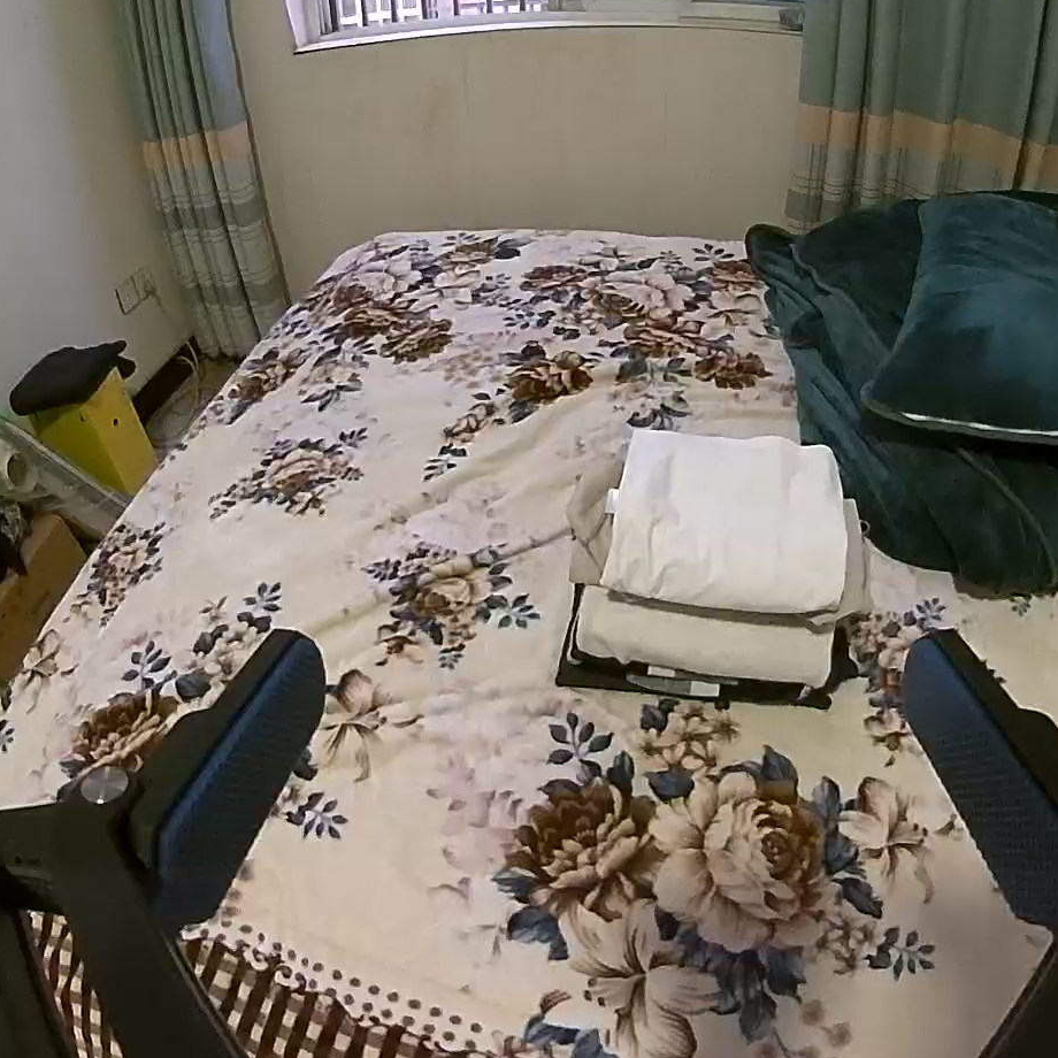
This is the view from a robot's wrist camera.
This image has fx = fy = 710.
Seen from the camera, does the white garment located at (728,526) have to move closer or farther to get over to the yellow bin located at (101,437)?
=> farther
Thinking about the pillow located at (1003,349), would the yellow bin located at (101,437) need to go farther away from the camera or closer to the camera to end up in the same spot?
=> closer
In terms of the image's left and right, which way does the white garment located at (728,526) go to reach the yellow bin located at (101,437)?
=> left
Is the white garment located at (728,526) thinner than 0.57 meters in width?
=> Yes
Considering only horizontal position, should the pillow located at (1003,349) be moved right or left to be centred in the frame?
=> left
To drag the white garment located at (728,526) across to the pillow located at (1003,349), does it go up or down in the image?
=> up
